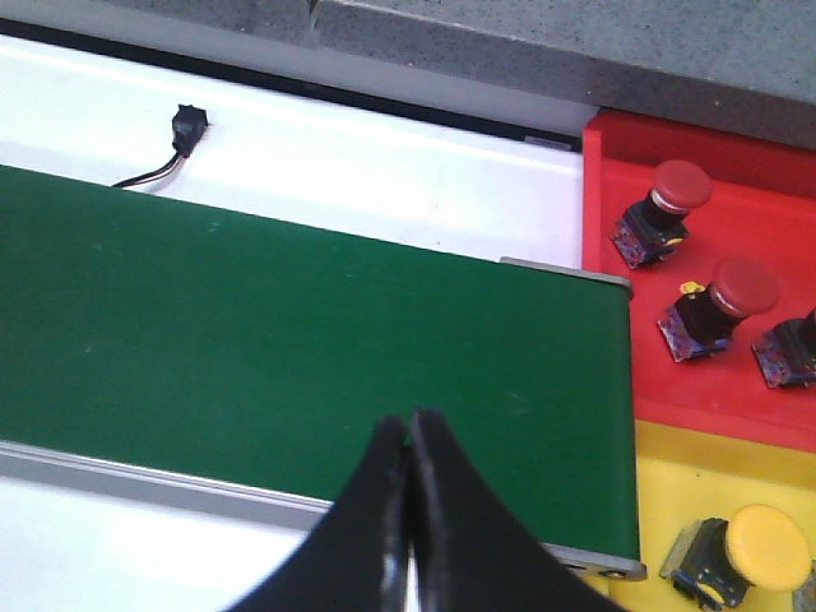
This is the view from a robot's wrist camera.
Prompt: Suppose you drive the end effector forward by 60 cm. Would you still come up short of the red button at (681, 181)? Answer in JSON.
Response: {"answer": false}

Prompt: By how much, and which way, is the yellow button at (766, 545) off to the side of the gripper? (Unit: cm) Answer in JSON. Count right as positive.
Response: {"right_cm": 15.8}

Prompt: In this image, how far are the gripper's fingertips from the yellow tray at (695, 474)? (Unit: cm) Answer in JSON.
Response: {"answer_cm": 31.8}

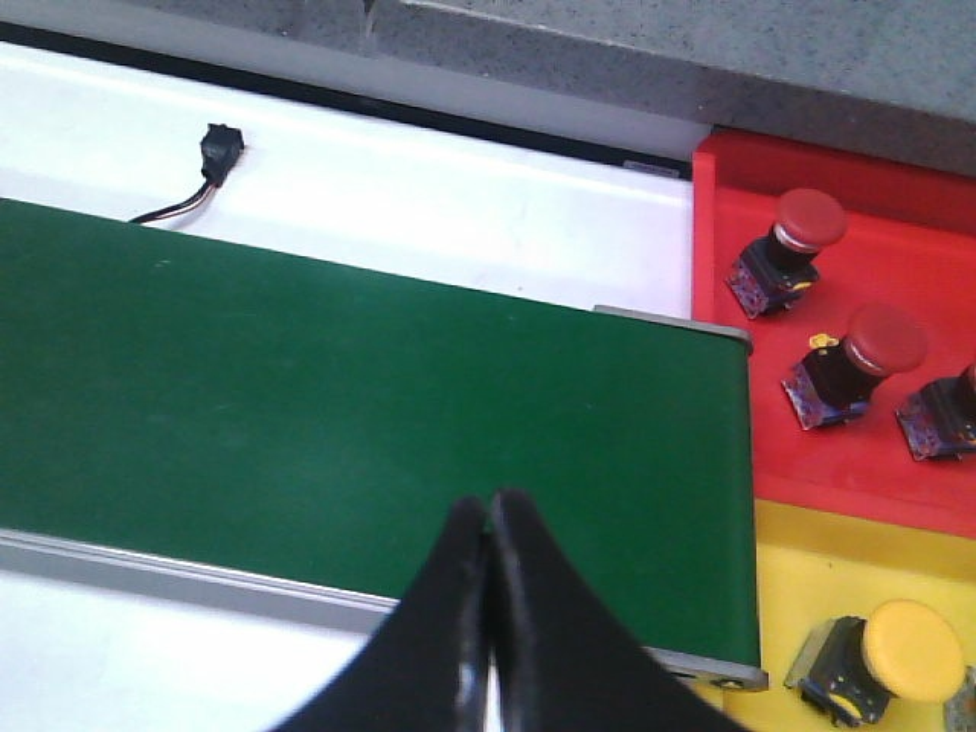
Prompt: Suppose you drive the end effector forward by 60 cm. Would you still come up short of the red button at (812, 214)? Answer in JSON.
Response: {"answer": false}

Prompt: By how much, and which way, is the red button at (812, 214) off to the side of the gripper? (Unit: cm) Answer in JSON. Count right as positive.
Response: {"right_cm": 16.6}

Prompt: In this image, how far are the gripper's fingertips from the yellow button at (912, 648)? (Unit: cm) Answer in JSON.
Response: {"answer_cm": 24.3}

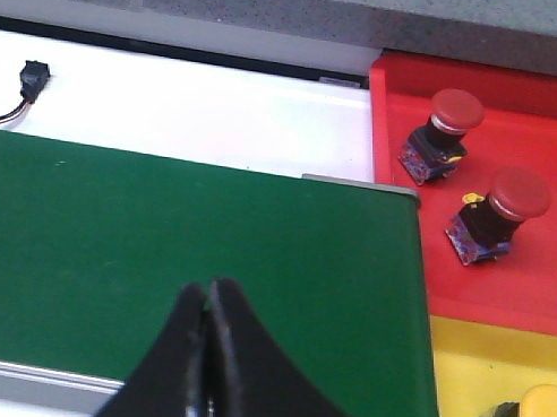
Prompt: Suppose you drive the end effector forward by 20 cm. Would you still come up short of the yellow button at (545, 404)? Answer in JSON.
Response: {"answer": false}

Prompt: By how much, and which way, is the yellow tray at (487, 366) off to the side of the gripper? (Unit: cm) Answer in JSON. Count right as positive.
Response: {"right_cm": 18.0}

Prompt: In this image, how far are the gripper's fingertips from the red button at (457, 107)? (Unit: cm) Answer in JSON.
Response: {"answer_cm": 34.7}

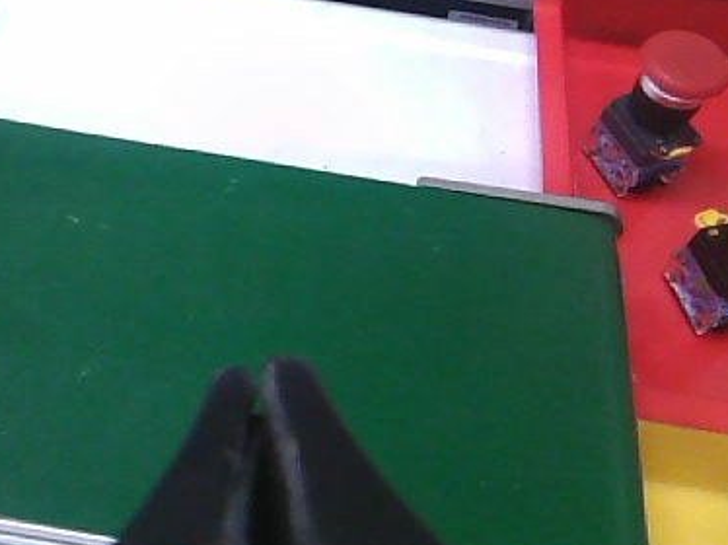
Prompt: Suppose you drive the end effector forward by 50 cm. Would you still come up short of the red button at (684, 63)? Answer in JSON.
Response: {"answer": false}

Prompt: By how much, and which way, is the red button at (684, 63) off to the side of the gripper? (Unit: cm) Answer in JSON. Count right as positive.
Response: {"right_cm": 17.5}

